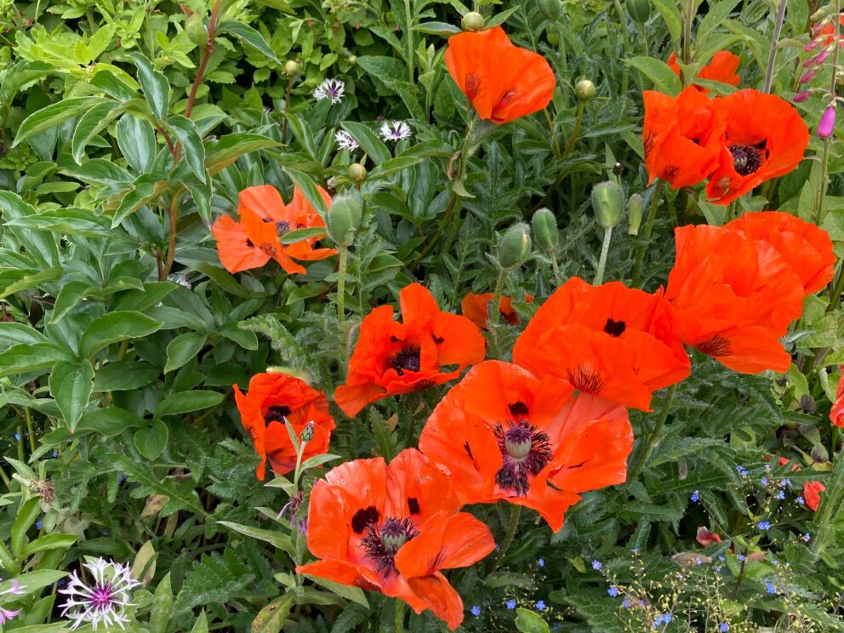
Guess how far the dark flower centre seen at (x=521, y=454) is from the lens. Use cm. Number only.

76.5

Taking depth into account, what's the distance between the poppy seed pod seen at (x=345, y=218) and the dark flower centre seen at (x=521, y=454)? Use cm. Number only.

18.6

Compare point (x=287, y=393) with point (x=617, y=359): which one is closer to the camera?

point (x=617, y=359)

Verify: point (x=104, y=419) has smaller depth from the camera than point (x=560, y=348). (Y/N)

N.

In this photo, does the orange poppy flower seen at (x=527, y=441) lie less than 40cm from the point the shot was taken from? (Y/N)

N.

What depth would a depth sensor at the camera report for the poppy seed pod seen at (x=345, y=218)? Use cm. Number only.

81.3

